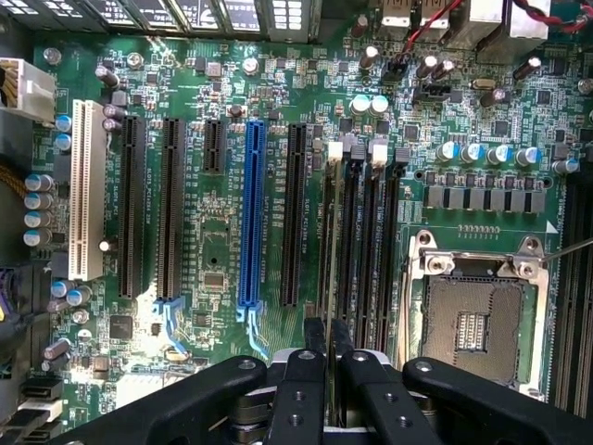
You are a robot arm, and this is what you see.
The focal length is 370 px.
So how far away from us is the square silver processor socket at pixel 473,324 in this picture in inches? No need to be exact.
7 inches
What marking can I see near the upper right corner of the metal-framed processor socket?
There is a small white triangle printed on the board there.
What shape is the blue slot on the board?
Long, thin rectangle
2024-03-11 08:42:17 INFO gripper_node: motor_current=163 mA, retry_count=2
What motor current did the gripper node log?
The gripper node logged a motor current of 163 mA.
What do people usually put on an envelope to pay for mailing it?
A postage stamp
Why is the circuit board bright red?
The circuit board is actually green, not red.
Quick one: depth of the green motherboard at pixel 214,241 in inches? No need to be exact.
7 inches
